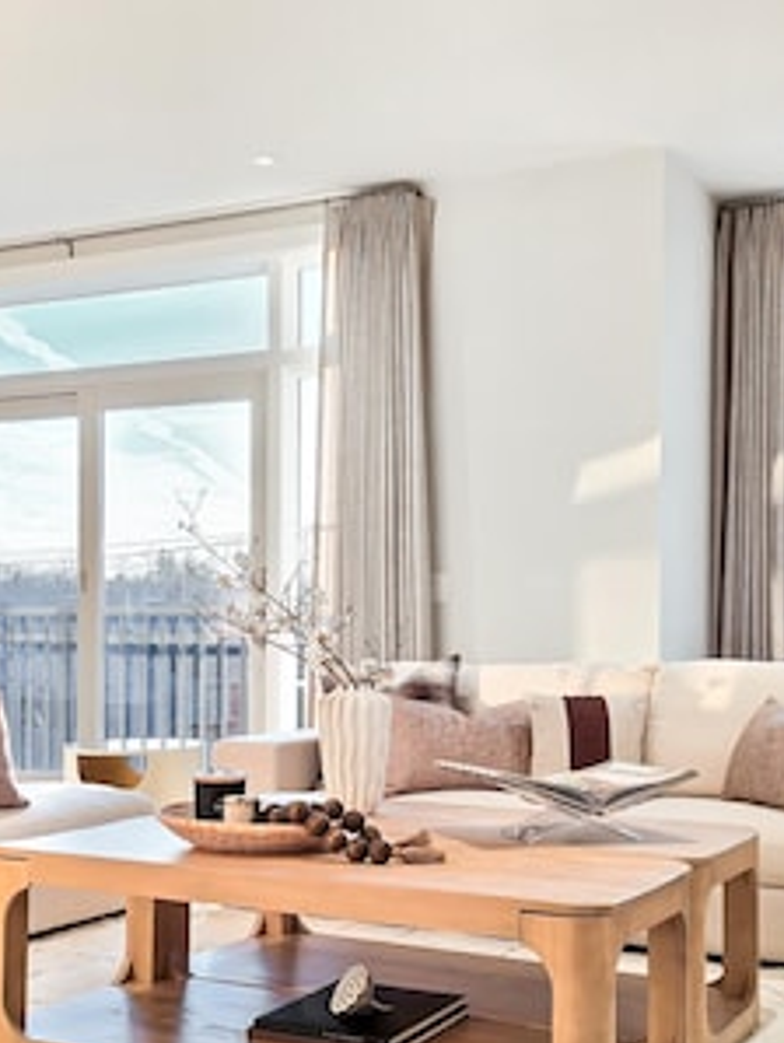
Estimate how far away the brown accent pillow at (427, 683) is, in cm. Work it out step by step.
Edge pixels: (393, 691), (465, 691)
Real span ≈ 23.1 cm
Span in pixels = 465 - 393 = 72 px
Focal length ≈ 1540 px
Distance = focal length × real span / span in pixels = 1540 × 23.1 / 72 = 494.1 cm
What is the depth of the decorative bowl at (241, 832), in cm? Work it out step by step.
Edge pixels: (158, 818), (326, 844)
Real span ≈ 32.9 cm
Span in pixels = √((326 - 158)² + (844 - 818)²) = 170 px
Distance = focal length × real span / span in pixels = 1540 × 32.9 / 170 = 298.0 cm
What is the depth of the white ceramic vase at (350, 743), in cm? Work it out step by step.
Edge pixels: (354, 687), (354, 811)
Real span ≈ 27.1 cm
Span in pixels = 811 - 687 = 124 px
Distance = focal length × real span / span in pixels = 1540 × 27.1 / 124 = 336.6 cm
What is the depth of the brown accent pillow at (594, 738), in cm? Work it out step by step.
Edge pixels: (530, 733), (644, 733)
Real span ≈ 34.8 cm
Span in pixels = 644 - 530 = 114 px
Distance = focal length × real span / span in pixels = 1540 × 34.8 / 114 = 470.1 cm
